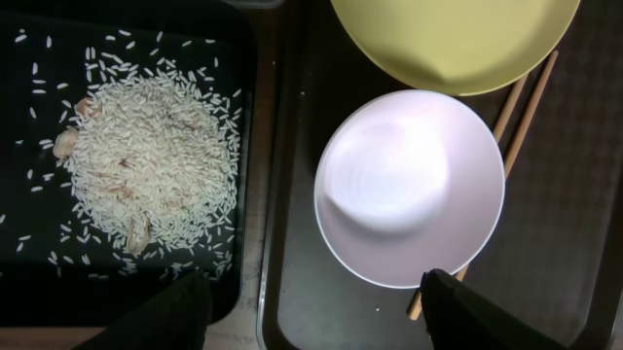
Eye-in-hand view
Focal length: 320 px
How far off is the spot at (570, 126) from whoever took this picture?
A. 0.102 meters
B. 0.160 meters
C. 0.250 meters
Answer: C
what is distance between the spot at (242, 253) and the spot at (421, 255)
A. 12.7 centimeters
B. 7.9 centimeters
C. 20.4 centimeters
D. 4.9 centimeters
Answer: A
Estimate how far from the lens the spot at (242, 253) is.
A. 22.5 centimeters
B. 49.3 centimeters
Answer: A
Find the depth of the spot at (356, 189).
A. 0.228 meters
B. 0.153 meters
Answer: A
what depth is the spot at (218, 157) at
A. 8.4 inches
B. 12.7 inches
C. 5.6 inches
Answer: A
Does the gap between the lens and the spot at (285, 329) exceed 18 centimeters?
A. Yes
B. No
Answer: A
